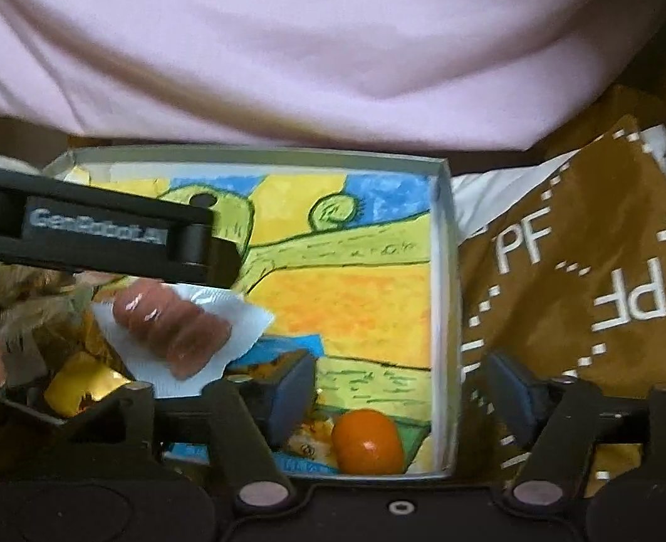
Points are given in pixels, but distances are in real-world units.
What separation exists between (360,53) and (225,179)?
5.87 inches

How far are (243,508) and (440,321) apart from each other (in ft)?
0.684

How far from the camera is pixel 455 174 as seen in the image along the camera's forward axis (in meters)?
0.363

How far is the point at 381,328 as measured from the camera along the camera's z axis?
254mm

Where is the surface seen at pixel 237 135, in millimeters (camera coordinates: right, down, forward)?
(-81, -109, 371)

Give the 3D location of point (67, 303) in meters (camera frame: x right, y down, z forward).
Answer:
(-0.145, 0.019, 0.225)

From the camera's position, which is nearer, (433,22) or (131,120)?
(433,22)

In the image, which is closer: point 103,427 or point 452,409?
point 103,427

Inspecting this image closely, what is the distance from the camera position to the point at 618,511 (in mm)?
46

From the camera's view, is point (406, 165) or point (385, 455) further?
point (406, 165)

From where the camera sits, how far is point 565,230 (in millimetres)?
206

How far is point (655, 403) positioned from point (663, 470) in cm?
2.6

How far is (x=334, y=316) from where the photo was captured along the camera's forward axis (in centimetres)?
26.4

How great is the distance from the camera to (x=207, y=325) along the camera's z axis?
211mm

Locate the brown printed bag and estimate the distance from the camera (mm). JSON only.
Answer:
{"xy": [616, 290], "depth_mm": 167}

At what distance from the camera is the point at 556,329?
0.587ft

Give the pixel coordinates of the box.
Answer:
[442,290]

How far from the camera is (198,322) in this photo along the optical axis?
21.1 centimetres

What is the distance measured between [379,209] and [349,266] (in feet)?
0.201
